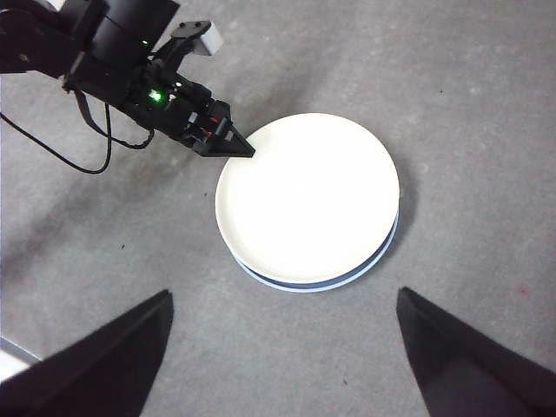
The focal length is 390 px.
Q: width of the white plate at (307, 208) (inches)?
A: 8.1 inches.
